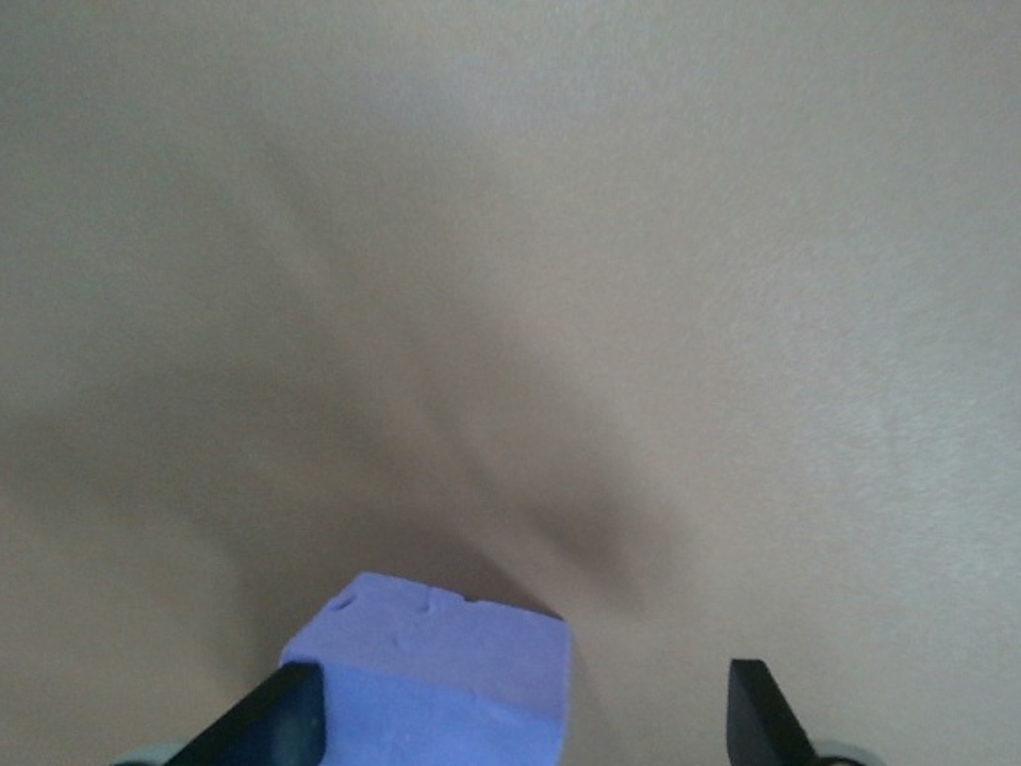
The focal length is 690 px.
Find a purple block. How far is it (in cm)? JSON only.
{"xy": [445, 687], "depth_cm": 14.3}
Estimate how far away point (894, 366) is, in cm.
17.3
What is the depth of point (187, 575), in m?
0.196
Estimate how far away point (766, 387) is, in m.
0.176
